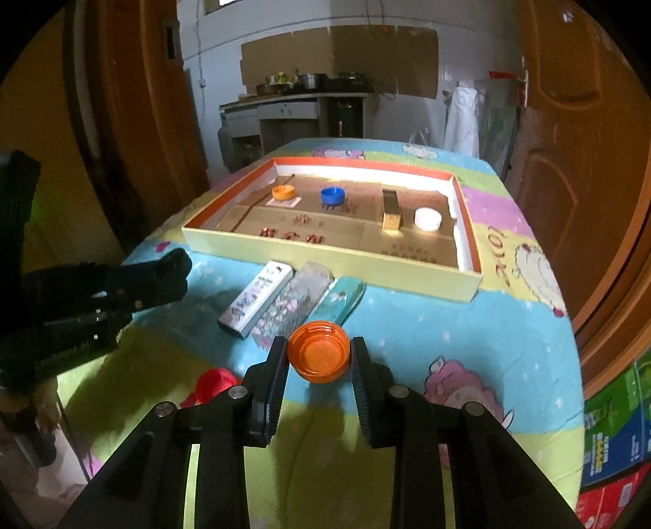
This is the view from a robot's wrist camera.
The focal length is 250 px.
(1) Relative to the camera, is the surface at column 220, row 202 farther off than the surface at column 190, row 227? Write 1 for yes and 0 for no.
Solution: 1
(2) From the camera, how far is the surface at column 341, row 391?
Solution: 5.8 inches
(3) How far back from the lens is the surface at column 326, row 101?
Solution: 57.2 inches
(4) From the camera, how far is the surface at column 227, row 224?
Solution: 11.6 inches
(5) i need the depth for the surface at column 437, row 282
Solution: 7.2 inches
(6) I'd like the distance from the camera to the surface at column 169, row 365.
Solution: 6.4 inches
